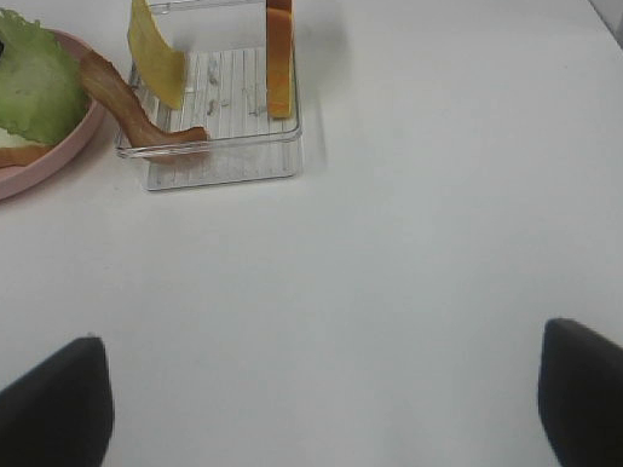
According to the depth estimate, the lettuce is 0.469 meters from the camera.
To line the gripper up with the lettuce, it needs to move 0.211 meters to the left.
